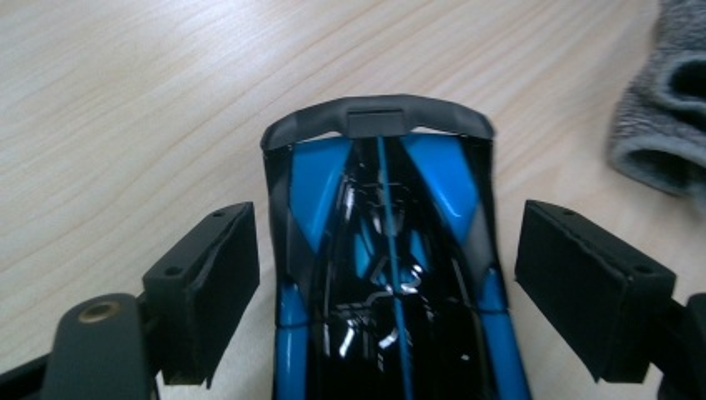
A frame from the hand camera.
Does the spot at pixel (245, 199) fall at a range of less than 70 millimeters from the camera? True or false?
False.

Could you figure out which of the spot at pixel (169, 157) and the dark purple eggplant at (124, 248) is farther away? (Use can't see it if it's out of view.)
can't see it

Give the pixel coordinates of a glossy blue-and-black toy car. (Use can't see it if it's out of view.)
(387, 267)

